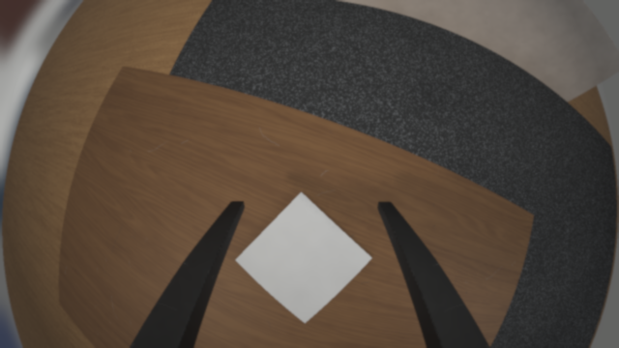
[request] Give me the depth of the tile seen at (303, 258). (in millimeters) Just the number.
[reply] 170
[request] Checking: how far is the surface at (253, 29) from my camera right now? (in millimeters) Just the number.
[reply] 217
[request] Estimate depth: the surface at (86, 82). (in millimeters) Just the number.
[reply] 1139
[request] Work out how far the surface at (144, 30) is from the camera's viewpoint. (in millimeters) Just the number.
[reply] 1200
[request] Estimate the distance from the camera to the surface at (260, 124). (in millimeters) Just the number.
[reply] 194
[request] Based on this photo, what's the distance between the surface at (144, 30) and the tile seen at (303, 258)? (in millimeters) Just the number.
[reply] 2079
